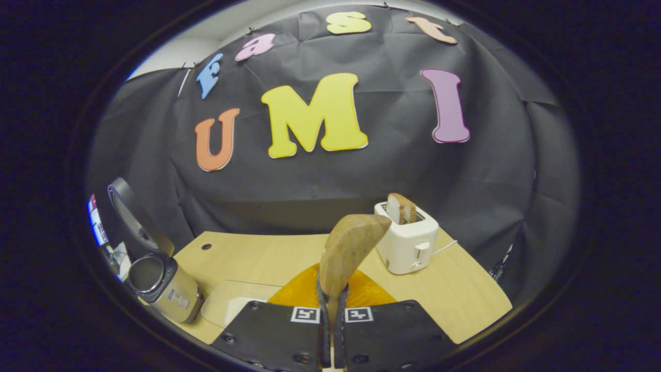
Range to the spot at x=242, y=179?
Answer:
It's roughly 24.8 in from the lens.
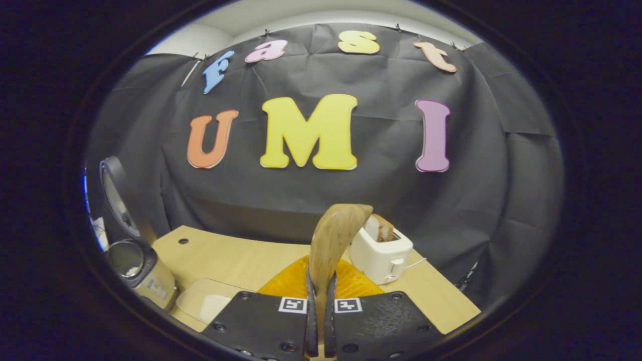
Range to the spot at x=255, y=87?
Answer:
It's roughly 21.8 in from the lens.
